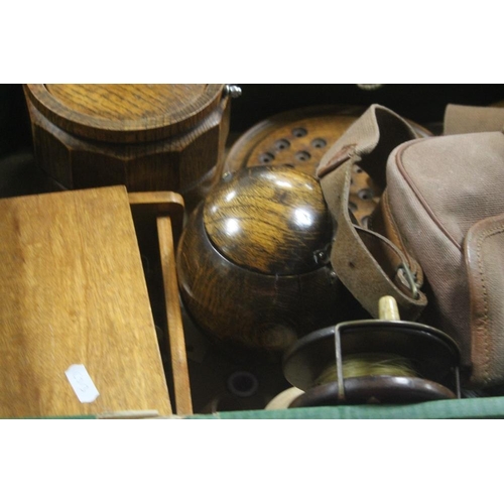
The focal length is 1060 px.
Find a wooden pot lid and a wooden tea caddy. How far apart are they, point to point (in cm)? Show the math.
Wooden pot lid: at (124, 108), depth ≈ 79.3 cm
Wooden tea caddy: at (131, 134), depth ≈ 78.0 cm
Offset across the image ≈ 2.2 cm
Depth offset = 79.3 - 78.0 = 1.3 cm
Straight-line distance = √(offset across the image² + depth offset²) = √(2.2² + 1.3²) = 2.6 cm
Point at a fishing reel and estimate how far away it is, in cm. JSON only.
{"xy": [374, 363], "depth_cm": 64.0}
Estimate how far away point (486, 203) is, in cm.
69.4
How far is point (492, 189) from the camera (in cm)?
69.9
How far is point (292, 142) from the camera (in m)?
0.947
